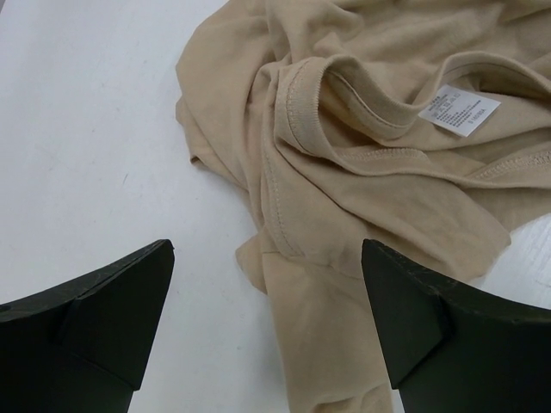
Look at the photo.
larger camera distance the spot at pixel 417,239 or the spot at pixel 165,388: the spot at pixel 165,388
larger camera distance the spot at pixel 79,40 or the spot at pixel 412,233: the spot at pixel 79,40
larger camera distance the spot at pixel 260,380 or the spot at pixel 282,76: the spot at pixel 260,380
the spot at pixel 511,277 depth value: 20 centimetres
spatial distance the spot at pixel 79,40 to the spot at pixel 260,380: 37 centimetres
